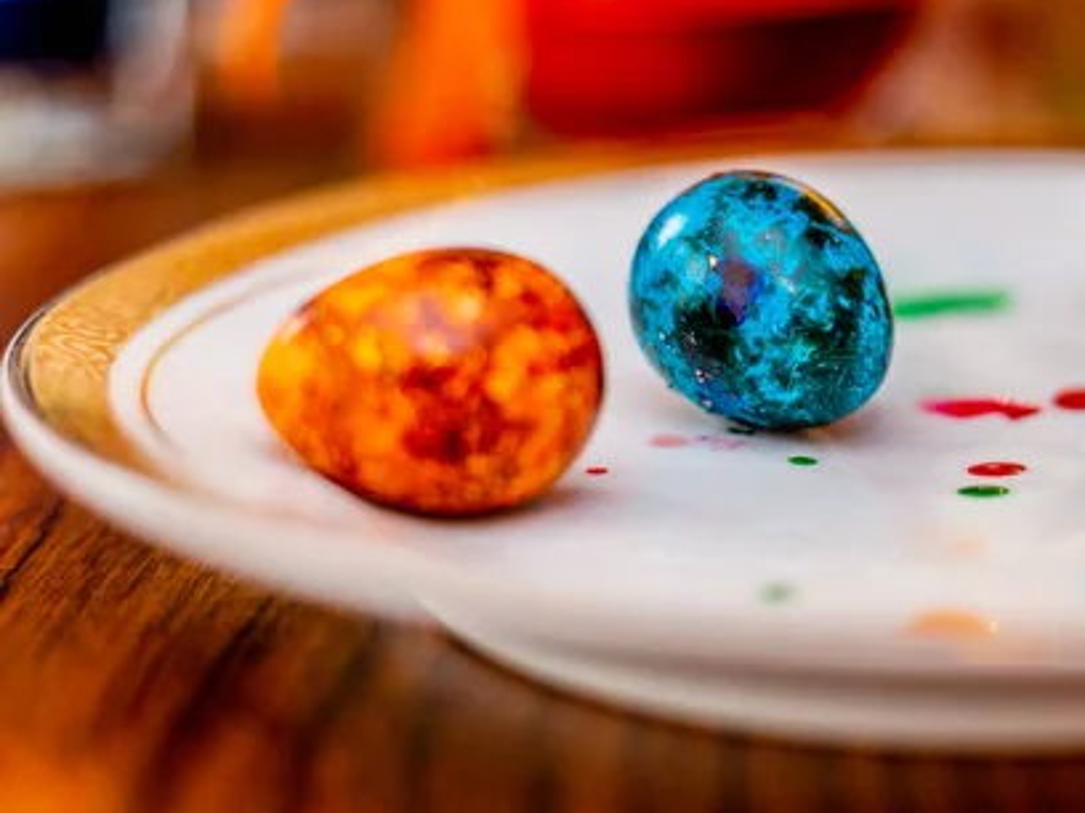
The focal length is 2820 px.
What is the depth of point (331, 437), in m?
0.261
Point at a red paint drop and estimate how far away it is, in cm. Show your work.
Position in the image: (979, 407)
Edges: (921, 405), (1041, 410)
Span in pixels = sqrt((1041 - 921)^2 + (410 - 405)^2) = 120 px
Actual span ≈ 1.3 cm
Distance from the camera = focal length * actual span / span in pixels = 2820 * 1.3 / 120 = 30.6 cm
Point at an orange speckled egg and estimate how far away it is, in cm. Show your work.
Position in the image: (437, 381)
Edges: (256, 389), (602, 375)
Span in pixels = sqrt((602 - 256)^2 + (389 - 375)^2) = 346 px
Actual span ≈ 3.2 cm
Distance from the camera = focal length * actual span / span in pixels = 2820 * 3.2 / 346 = 26.1 cm
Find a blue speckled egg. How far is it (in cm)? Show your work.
Position in the image: (761, 304)
Edges: (660, 213), (868, 397)
Span in pixels = sqrt((868 - 660)^2 + (397 - 213)^2) = 278 px
Actual span ≈ 2.8 cm
Distance from the camera = focal length * actual span / span in pixels = 2820 * 2.8 / 278 = 28.4 cm
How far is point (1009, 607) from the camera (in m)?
0.229
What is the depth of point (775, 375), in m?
0.284
